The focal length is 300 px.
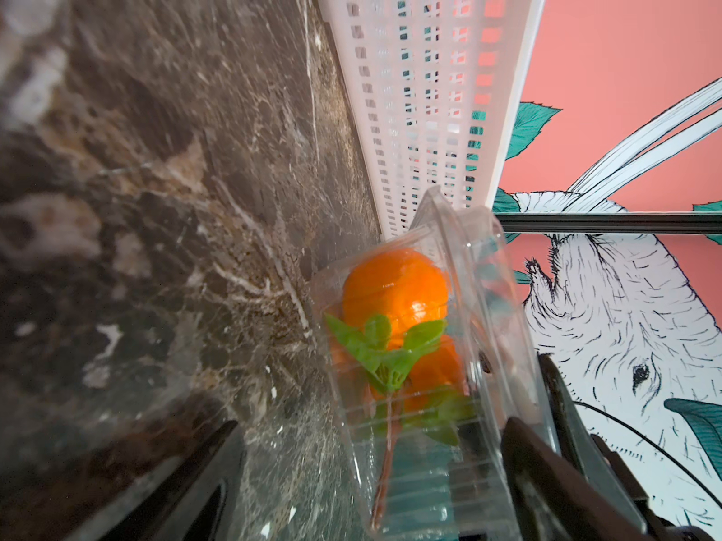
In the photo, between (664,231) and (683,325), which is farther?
(664,231)

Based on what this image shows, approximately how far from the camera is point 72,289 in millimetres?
60

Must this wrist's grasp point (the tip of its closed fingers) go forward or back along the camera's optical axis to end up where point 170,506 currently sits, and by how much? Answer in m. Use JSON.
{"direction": "back", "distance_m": 0.031}

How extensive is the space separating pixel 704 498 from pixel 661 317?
296 mm

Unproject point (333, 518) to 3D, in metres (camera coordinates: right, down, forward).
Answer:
(-0.020, 0.170, 0.227)

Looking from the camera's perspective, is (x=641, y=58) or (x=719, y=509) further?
(x=719, y=509)

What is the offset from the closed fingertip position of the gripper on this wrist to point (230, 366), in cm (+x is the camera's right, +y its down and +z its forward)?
(-4.7, -1.7, 1.0)

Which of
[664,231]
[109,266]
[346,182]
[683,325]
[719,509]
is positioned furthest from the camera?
[664,231]

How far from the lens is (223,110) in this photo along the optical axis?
9.7 centimetres

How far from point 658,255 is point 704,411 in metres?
0.302

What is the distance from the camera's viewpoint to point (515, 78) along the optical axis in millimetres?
152

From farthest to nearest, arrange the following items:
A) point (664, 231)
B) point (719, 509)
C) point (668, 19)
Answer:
point (664, 231) > point (719, 509) > point (668, 19)

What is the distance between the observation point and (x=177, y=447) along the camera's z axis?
0.086 m

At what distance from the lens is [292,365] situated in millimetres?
152

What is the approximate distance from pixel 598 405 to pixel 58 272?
784 mm

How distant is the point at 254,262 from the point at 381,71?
144 millimetres

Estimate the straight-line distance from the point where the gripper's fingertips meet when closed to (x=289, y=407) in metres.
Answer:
0.067

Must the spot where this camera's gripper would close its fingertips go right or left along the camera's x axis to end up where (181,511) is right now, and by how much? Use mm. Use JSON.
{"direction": "left", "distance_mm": 41}

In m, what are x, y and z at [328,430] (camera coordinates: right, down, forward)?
(-0.021, 0.101, 0.208)

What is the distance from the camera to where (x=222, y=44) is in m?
0.095

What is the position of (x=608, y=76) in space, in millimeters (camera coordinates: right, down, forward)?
(363, -267, 427)

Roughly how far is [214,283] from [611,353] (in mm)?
779

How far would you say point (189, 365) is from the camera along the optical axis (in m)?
0.088

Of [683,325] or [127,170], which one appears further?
[683,325]

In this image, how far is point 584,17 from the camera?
367 millimetres

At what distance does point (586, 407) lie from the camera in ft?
1.936

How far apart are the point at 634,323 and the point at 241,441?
811mm
